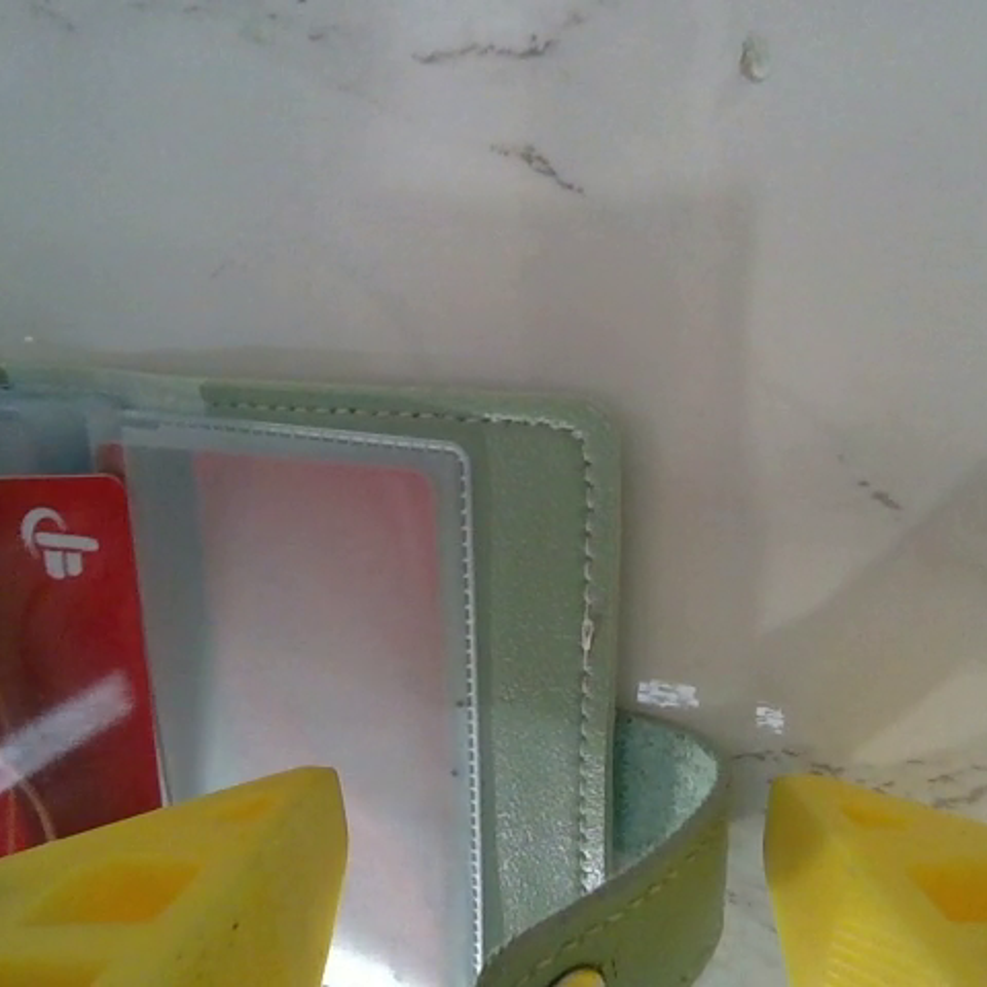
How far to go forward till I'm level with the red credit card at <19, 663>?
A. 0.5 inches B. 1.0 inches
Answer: B
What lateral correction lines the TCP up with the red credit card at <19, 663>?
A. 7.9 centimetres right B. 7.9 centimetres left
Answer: B
